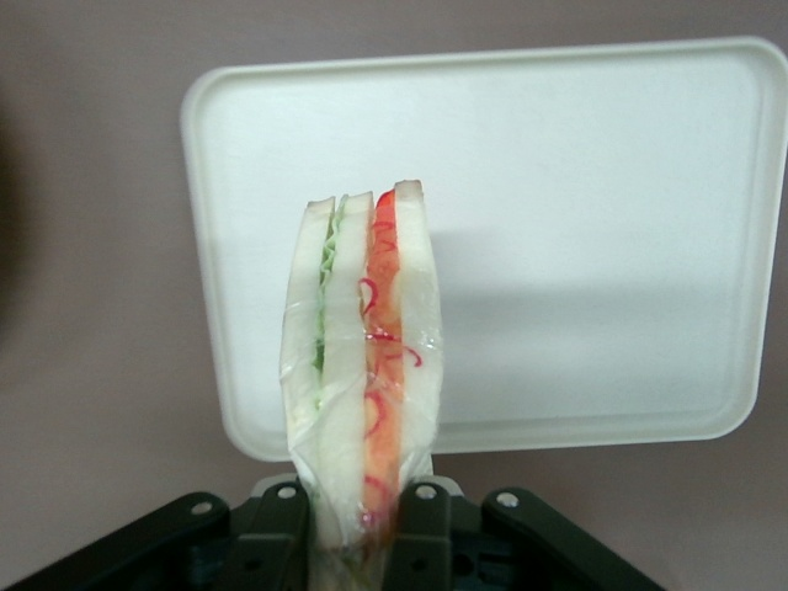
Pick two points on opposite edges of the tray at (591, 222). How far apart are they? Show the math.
True size ≈ 27.2 cm
Edge pixels: (482, 54), (504, 449)
Apparent size = √((504 - 482)² + (449 - 54)²) = 396 px
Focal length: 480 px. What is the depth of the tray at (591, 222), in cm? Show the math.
Depth = focal length · true size / apparent size = 480 · 27.2 / 396 = 33.0 cm
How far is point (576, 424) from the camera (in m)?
0.350
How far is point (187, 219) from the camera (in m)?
0.320
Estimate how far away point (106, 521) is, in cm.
37.0
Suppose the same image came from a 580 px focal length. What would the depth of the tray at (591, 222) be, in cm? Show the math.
Depth = focal length · true size / apparent size = 580 · 27.2 / 396 = 39.8 cm
